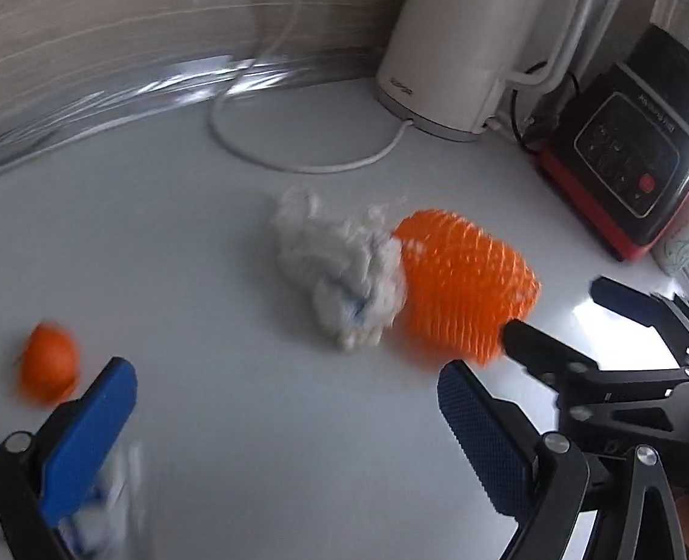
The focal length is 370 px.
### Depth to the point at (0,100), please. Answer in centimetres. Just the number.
17.1

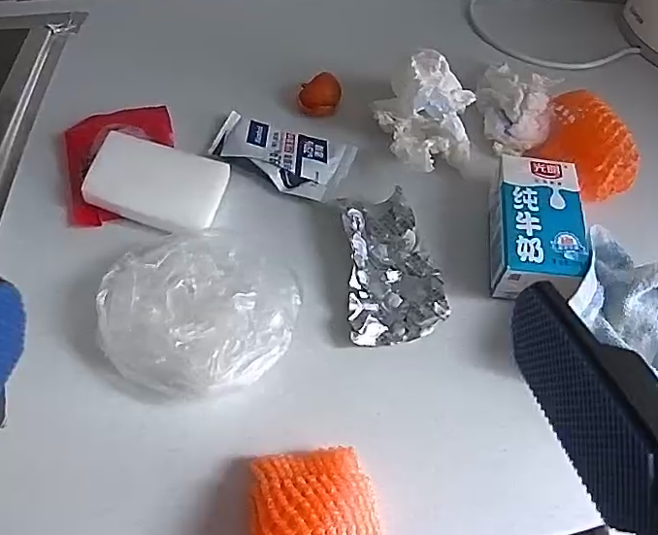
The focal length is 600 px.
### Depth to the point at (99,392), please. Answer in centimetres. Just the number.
35.5

